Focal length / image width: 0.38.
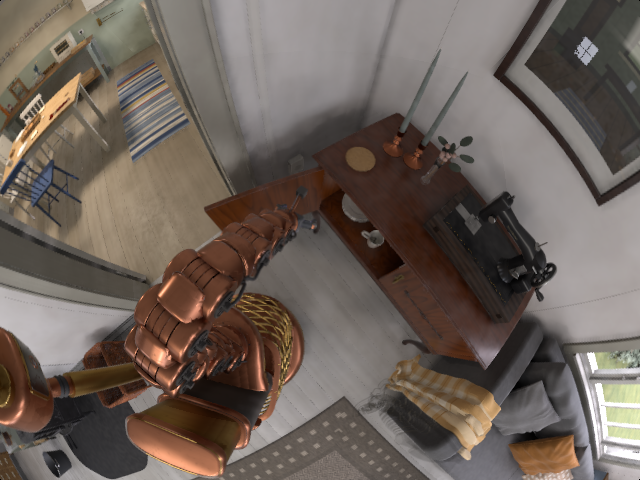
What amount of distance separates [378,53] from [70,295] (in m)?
1.732

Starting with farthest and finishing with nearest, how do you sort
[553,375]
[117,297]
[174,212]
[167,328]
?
[174,212] → [117,297] → [553,375] → [167,328]

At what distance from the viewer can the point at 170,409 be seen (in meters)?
0.420

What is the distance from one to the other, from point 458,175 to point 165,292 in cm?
102.4

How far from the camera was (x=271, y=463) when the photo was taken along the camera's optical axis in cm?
105.6

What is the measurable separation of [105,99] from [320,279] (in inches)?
148.79

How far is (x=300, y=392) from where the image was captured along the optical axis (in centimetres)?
124.7

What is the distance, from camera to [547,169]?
1.752ft

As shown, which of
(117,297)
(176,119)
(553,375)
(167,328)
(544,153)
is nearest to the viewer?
(167,328)

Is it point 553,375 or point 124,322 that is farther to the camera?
point 124,322

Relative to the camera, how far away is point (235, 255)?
13.68 inches

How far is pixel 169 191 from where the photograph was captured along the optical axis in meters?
1.599

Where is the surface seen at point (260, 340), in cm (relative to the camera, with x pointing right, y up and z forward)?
(-21.2, -35.8, 78.9)

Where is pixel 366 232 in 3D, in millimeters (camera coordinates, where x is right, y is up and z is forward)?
(210, 34, 1072)

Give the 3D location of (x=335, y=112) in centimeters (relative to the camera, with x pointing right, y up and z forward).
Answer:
(7.4, 60.8, 103.7)

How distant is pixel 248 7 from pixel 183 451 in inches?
40.74

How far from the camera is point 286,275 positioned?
1.469 m

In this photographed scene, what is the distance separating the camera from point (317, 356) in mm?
1328

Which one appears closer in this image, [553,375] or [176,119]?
[553,375]

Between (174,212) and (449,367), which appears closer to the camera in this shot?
(449,367)

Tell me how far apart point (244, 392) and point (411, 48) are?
143.1 centimetres

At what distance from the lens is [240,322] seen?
30.50 inches

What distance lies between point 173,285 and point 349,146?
2.525ft
